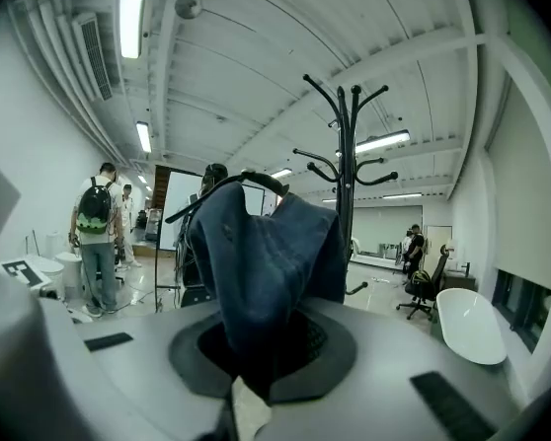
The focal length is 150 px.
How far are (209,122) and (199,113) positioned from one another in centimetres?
27.0

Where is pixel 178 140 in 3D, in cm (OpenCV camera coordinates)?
(-222.9, -186.7, 280.2)

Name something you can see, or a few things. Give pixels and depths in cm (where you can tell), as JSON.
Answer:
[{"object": "coat rack", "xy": [347, 197], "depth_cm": 41.9}, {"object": "backpack", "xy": [95, 206]}, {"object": "blue jeans", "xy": [265, 257]}]

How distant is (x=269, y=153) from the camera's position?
3.395 meters

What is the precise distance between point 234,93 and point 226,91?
114mm

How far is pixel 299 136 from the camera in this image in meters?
2.634

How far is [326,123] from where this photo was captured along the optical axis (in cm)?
216.7

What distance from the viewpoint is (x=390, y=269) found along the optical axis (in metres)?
4.703

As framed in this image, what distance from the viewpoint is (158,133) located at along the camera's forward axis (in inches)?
94.43

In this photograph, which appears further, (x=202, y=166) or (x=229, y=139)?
(x=202, y=166)

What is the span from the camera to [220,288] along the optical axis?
0.073 metres

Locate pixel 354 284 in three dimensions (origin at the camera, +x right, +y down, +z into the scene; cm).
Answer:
(203.6, 164.6, 348.4)

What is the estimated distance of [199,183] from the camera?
162.0 centimetres

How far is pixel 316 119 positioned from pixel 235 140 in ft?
5.681

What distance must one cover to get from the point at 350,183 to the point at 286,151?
125.32 inches

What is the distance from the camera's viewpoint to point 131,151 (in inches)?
113.03

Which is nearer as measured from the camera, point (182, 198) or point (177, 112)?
point (182, 198)
